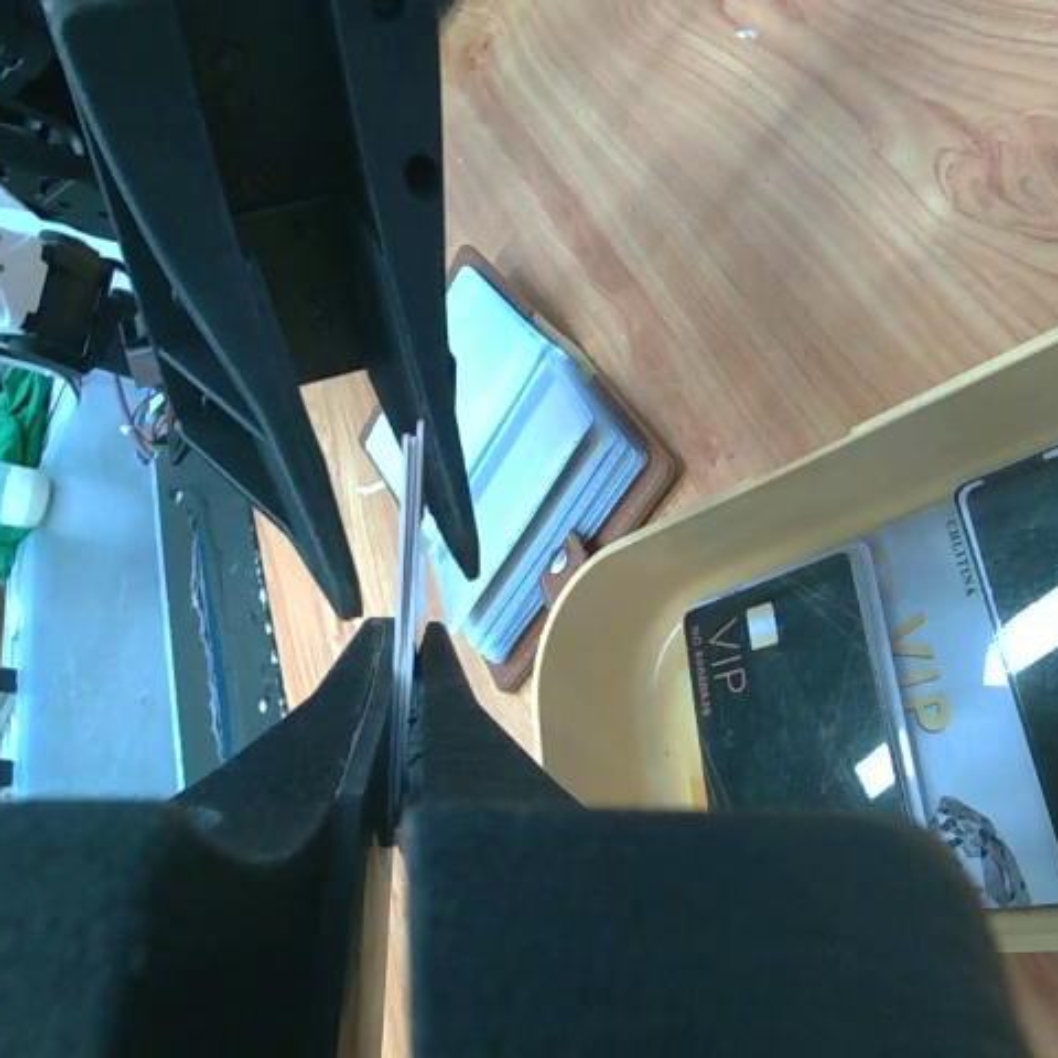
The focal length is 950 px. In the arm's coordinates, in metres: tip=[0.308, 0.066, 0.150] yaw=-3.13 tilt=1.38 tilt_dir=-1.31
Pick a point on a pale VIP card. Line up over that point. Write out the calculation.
Pale VIP card: at (986, 814)
Spot straight below the gripper: (840, 736)
Offset right in the image: about 0.028 m
Offset up in the image: about -0.019 m
Image right, in the arm's axes = (cos(yaw), sin(yaw)) = (cos(-3.13), sin(-3.13)) = (-1.000, -0.012)
Image up, in the arm's axes = (-sin(yaw), cos(yaw)) = (0.012, -1.000)
Move = offset right * image right + offset up * image up = 0.028 * (-1.000, -0.012) + (-0.019) * (0.012, -1.000) = (-0.028, 0.019) m
Target = tip + move = (0.308, 0.066) + (-0.028, 0.019) = (0.280, 0.085) m
Distance to move = sqrt((-0.028)^2 + 0.019^2) = 0.034 m
Already lined up (within 0.02 m)? 0.034 >= 0.02, so no
